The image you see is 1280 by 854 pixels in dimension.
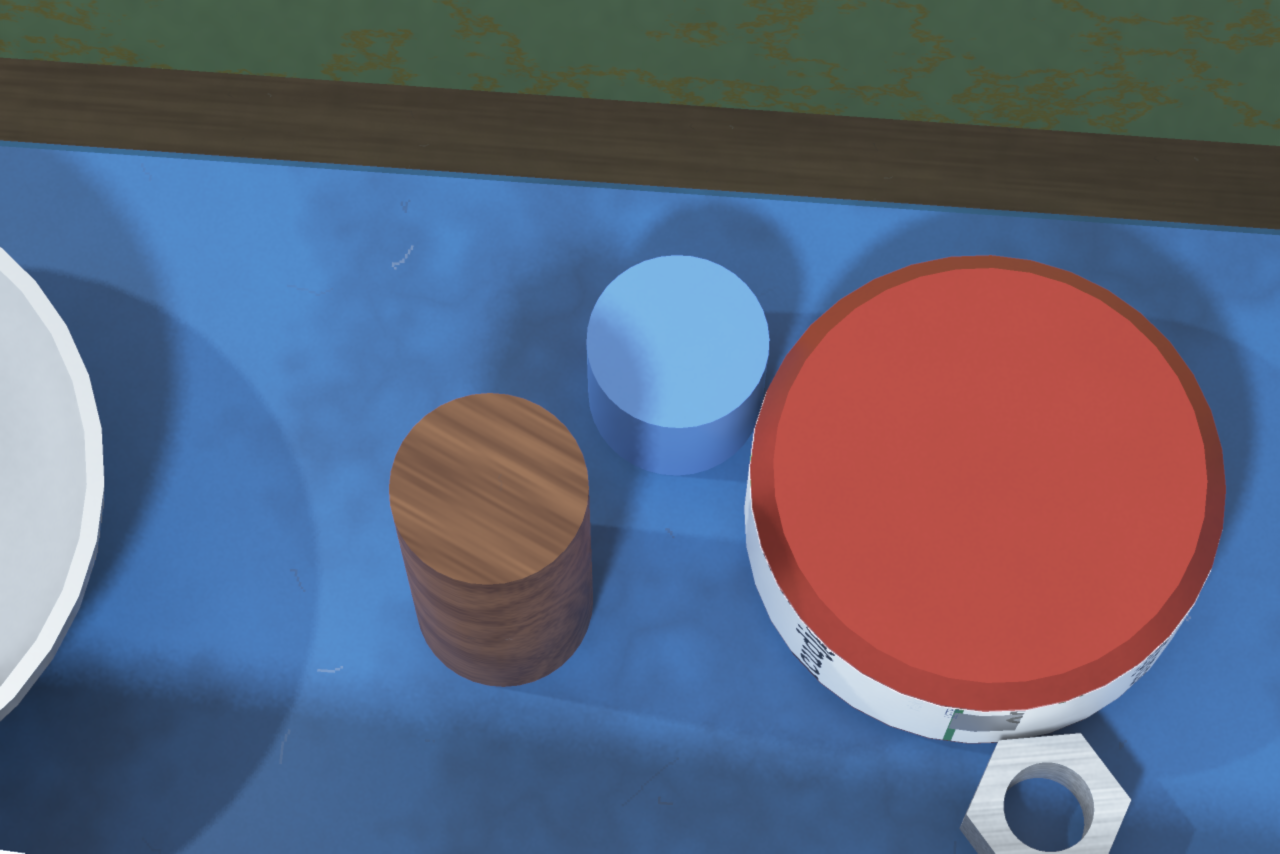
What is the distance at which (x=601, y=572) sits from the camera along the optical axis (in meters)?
0.616

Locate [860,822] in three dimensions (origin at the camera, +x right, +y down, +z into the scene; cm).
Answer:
(4.0, 7.2, 60.2)

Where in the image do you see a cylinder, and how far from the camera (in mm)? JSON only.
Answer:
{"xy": [495, 537], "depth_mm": 543}

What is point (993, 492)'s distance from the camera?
58.5cm

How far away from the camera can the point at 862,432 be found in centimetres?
58.8

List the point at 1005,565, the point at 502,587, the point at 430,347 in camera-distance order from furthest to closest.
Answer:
the point at 430,347
the point at 1005,565
the point at 502,587

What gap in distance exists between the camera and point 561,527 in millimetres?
543

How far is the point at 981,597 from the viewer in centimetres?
57.9

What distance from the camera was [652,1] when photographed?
1370mm

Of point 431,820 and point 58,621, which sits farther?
point 431,820

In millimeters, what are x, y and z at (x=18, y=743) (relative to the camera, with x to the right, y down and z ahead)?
(-114, 58, 606)

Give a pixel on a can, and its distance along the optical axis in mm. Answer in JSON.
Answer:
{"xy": [982, 498], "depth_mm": 584}

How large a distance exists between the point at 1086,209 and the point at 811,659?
0.884m

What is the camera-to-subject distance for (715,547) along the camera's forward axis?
0.618 meters

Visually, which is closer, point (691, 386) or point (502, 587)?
point (502, 587)

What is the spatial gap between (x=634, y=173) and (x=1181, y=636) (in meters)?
0.866

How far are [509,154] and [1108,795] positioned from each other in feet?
2.962

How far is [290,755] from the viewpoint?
0.605m

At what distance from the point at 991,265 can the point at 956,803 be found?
9.8 centimetres
